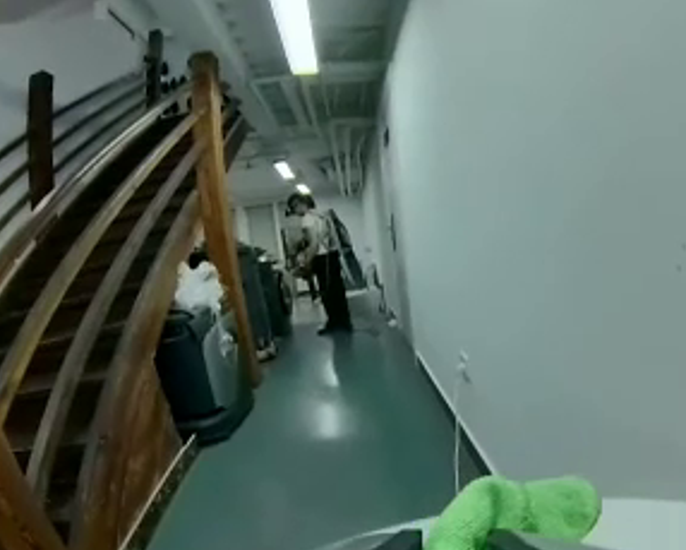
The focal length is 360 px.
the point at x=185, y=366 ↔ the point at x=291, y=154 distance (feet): 10.0
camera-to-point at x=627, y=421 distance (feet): 1.3
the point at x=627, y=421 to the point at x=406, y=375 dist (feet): 6.9
